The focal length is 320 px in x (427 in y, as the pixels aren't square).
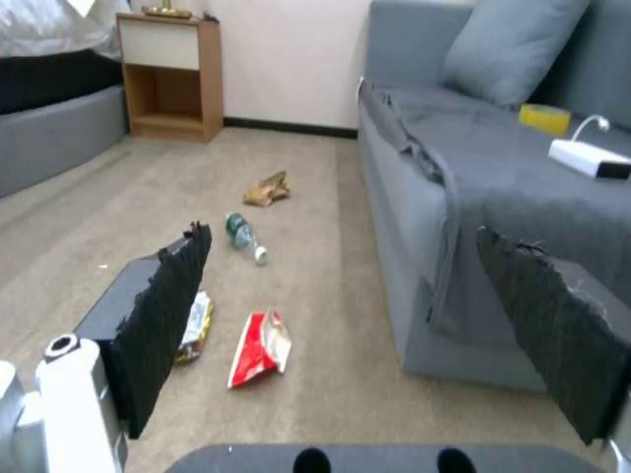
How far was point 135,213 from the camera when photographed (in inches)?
41.18

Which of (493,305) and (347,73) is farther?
(347,73)

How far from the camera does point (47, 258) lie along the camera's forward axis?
82.6cm

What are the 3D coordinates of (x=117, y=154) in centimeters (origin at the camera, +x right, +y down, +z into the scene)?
(-90.1, -28.4, 144.5)

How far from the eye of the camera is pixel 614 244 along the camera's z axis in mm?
457

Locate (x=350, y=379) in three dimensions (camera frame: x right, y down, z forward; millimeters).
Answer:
(67, 206, 622)

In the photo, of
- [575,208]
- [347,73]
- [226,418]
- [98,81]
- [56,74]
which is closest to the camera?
[575,208]

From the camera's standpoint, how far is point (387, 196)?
0.740 meters

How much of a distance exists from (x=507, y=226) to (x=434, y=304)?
0.431ft

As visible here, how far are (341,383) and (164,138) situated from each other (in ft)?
4.908

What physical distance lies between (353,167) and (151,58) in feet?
3.479

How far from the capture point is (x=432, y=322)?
47.9cm

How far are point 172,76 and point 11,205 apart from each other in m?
1.051

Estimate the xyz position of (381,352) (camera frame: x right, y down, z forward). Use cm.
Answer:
(13.9, 18.2, 68.1)

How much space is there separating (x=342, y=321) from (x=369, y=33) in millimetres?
1359

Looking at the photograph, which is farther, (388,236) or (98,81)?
(98,81)

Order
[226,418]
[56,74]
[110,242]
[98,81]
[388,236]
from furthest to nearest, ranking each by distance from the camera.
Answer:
[98,81]
[56,74]
[110,242]
[388,236]
[226,418]

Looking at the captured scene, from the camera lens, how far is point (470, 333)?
0.494m

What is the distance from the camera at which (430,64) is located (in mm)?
1653

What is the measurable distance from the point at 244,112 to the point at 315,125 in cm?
43.5

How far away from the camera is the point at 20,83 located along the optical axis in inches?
43.18

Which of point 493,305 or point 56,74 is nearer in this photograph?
point 493,305

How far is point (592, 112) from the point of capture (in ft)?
3.274
